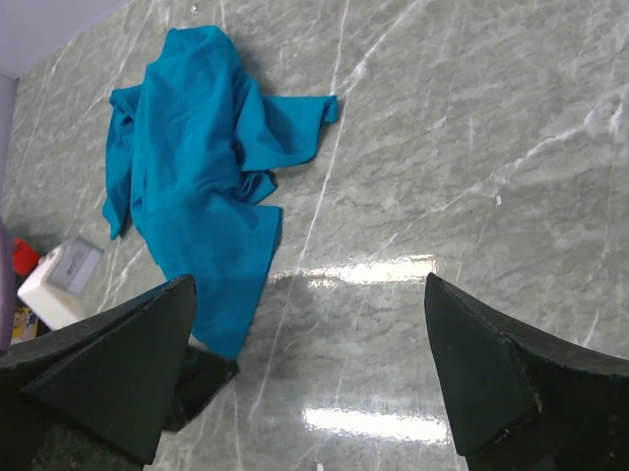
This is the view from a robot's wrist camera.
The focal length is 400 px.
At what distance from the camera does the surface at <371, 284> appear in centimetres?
34
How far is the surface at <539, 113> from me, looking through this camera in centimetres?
29
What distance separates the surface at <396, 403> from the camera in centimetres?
31
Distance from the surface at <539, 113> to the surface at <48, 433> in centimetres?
34
